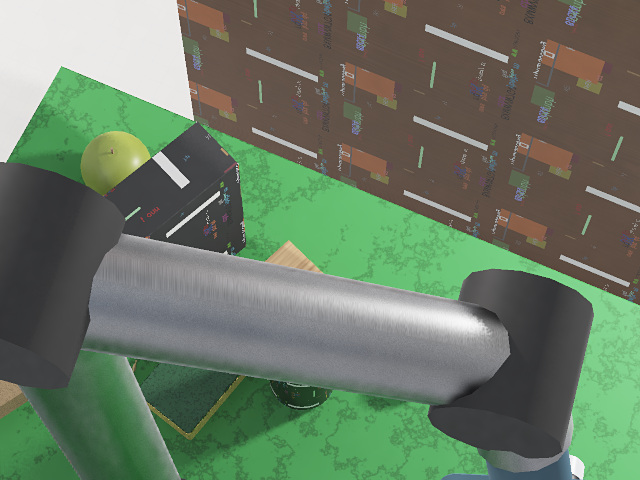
**Question:** For this image, is pixel 171,1 less than 10 ft away from the camera? (Y/N)
**Answer:** Y.

**Question:** Work out how far pixel 178,420 is from the camera's viewpoint. [feet]
**Answer:** The camera is 5.3 ft from pixel 178,420.

**Question:** Guess how far pixel 625,334 is from the lens. [feet]
**Answer:** Roughly 5.5 ft from the viewpoint.

**Question:** Which one is more distant from the lens: pixel 370,366 or pixel 589,83?
**Answer:** Pixel 589,83, by depth.

**Question:** Work out how far pixel 178,420 is from pixel 628,357. [feet]
**Answer:** Just about 1.5 ft.

